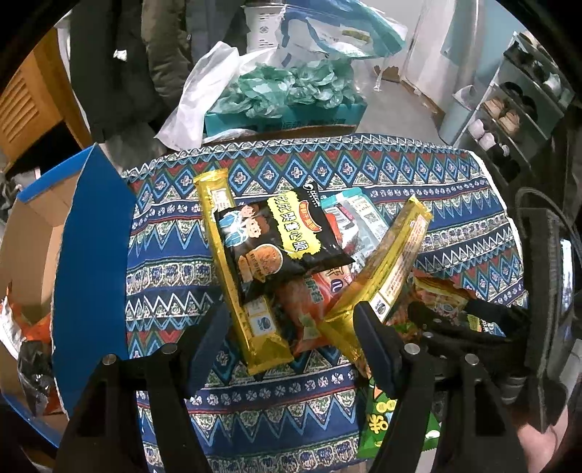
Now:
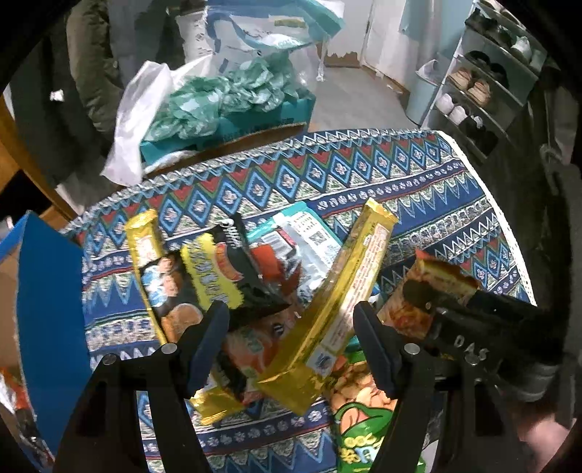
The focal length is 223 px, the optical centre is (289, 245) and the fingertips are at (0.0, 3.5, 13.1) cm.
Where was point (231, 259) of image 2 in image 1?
[313, 214]
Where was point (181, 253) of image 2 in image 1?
[268, 202]
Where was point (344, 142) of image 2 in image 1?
[394, 146]
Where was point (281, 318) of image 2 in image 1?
[341, 275]
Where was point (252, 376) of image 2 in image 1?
[309, 325]
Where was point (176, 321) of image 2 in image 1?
[256, 259]
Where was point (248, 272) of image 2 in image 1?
[325, 227]
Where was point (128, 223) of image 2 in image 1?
[197, 177]
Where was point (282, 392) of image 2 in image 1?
[341, 334]
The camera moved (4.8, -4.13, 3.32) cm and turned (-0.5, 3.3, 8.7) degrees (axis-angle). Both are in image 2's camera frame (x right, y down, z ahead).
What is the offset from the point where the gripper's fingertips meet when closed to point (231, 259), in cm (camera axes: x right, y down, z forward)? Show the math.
Match in image 1: (313, 214)
Lens distortion: small
Corrected for the turn = (313, 214) rotated by (0.5, -3.3, -8.7) degrees = (295, 210)
Shift in x = 295 - 231 = 64 px
Pixels from centre = 295 - 289 = 6 px
Depth = (focal length · move right - pixels from centre · move ahead) / shift = (223 · 4.8 - 6 · 3.32) / 64 = (1070.4 - 19.92) / 64 = 1050.48 / 64 = 16.4 cm
Right of the camera = (x - centre x) · depth / focal length = (231 - 289) · 16.4 / 223 = -4.3 cm
Down from the camera = (y - centre y) · depth / focal length = (259 - 245) · 16.4 / 223 = 1.0 cm
Offset = (right, down, depth) - fingertips = (-4.3, 1.0, 16.4) - (0.0, 3.5, 13.1) = (-4.3, -2.5, 3.3) cm
Between the fingers? no
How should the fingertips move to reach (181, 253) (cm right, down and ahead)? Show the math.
Match in image 1: (268, 202)
Lens distortion: too large to triangulate
Depth ≈ 16.1 cm
Right of the camera ≈ -8.5 cm
Down from the camera ≈ 0.6 cm
Offset = (right, down, depth) - fingertips = (-8.5, 0.6, 16.1) - (0.0, 3.5, 13.1) = (-8.5, -2.9, 3.0) cm
Between the fingers? no
